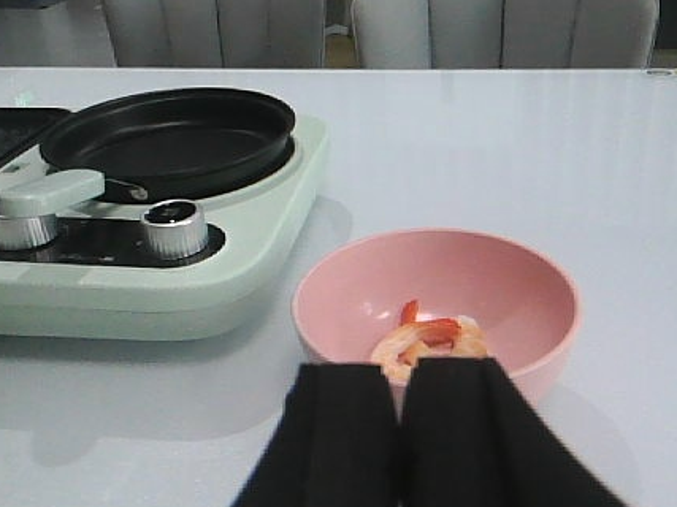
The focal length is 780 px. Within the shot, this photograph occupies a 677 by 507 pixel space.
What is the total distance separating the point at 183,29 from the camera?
5.686 ft

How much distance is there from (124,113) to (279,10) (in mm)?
1203

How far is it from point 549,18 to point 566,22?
0.03 metres

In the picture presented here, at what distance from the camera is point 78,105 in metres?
0.82

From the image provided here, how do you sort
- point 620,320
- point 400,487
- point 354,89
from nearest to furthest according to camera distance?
1. point 400,487
2. point 620,320
3. point 354,89

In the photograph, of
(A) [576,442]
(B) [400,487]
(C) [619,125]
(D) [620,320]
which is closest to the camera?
(B) [400,487]

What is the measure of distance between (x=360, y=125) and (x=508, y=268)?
35.7 cm

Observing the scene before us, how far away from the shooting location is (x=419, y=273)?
415 mm

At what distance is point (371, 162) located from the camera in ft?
2.13

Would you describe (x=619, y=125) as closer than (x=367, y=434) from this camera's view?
No

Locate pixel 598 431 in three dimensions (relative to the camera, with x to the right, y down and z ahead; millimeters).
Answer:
(120, 82, 361)

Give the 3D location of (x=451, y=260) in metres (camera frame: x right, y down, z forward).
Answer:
(0.060, 0.004, 0.413)

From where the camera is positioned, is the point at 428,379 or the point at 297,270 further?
the point at 297,270

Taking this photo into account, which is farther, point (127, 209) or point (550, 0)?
point (550, 0)

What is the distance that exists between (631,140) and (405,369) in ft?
1.28

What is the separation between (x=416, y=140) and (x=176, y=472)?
409mm

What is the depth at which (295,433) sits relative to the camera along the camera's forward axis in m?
0.10

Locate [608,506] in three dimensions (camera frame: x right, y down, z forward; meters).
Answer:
(0.027, 0.025, 0.078)

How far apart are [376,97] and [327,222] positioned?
0.28m

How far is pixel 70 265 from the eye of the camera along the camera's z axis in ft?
1.32

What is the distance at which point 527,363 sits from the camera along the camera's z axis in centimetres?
37.0

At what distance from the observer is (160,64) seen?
1.73 metres

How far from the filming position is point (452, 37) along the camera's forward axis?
4.200 ft
